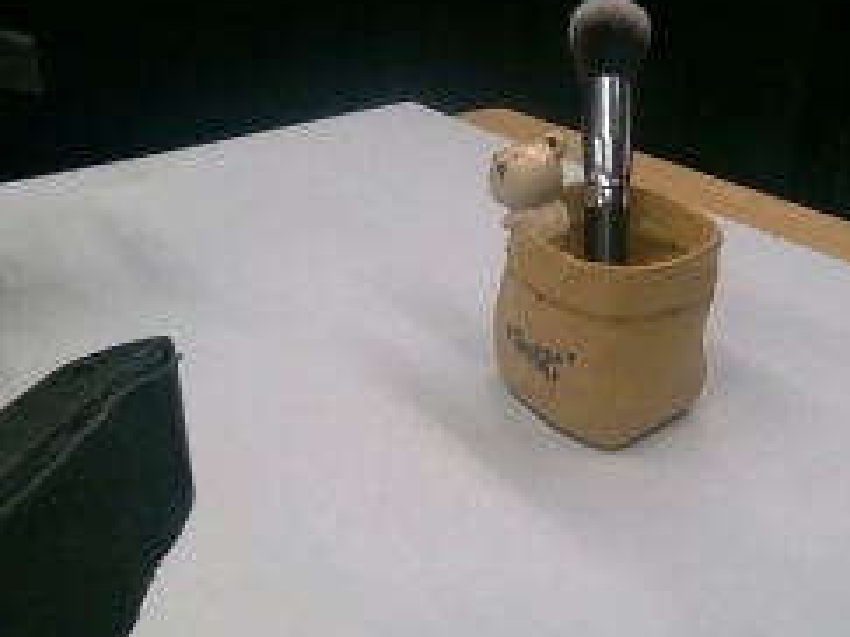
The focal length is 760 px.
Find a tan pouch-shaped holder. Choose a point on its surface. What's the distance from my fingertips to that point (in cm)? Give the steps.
Where the fingertips would meet: at (548, 355), depth ≈ 11.2 cm
Tan pouch-shaped holder: at (599, 323), depth ≈ 25.7 cm
Ahead = object depth − fingertip depth = 25.7 − 11.2 = 14.5 cm
Right of the fingertips ≈ 2.9 cm
Down from the fingertips ≈ -0.2 cm
Total distance = √(ahead² + right² + down²) = √(14.5² + 2.9² + (-0.2)²) = 14.8 cm
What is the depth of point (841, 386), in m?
0.32
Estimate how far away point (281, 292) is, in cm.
39.7
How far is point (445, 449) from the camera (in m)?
0.29
